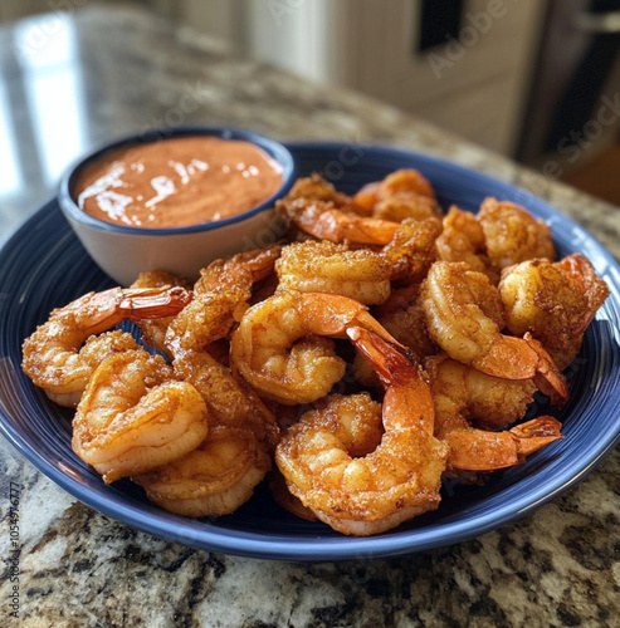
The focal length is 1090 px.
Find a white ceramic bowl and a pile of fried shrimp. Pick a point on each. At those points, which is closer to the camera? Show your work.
White ceramic bowl: pixel (179, 240), depth ≈ 43.9 cm
Pile of fried shrimp: pixel (330, 361), depth ≈ 37.4 cm
Depths: 37.4 < 43.9
Closer: pile of fried shrimp
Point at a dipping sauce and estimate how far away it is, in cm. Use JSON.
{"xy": [176, 181], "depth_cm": 47.2}
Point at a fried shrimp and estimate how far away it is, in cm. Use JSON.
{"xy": [366, 455], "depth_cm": 36.1}
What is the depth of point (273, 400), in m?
0.381
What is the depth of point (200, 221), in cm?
44.9
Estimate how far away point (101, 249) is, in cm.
45.2
